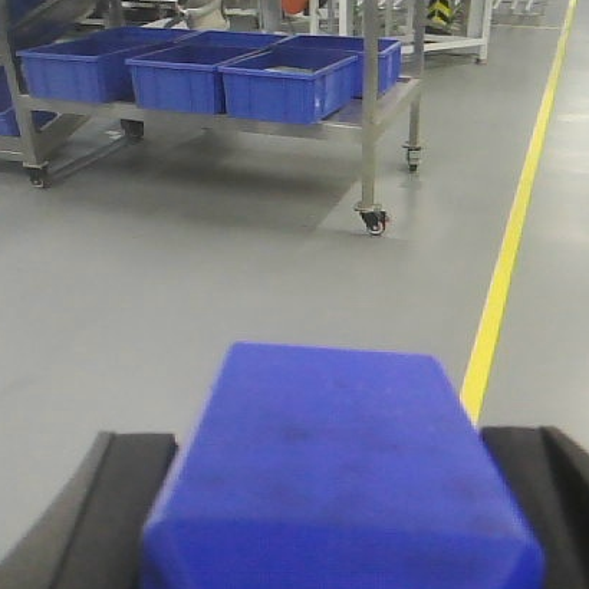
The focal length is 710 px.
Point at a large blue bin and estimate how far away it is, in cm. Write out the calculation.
Location: (338, 515)
Edges: (158, 498), (512, 498)
Span in pixels = 512 - 158 = 354 px
Physical span ≈ 4.0 cm
Distance from the camera = focal length × physical span / span in pixels = 710 × 4.0 / 354 = 8.0 cm
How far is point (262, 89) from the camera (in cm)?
229.9
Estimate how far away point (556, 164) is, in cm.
293.1
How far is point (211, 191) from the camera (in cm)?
278.3
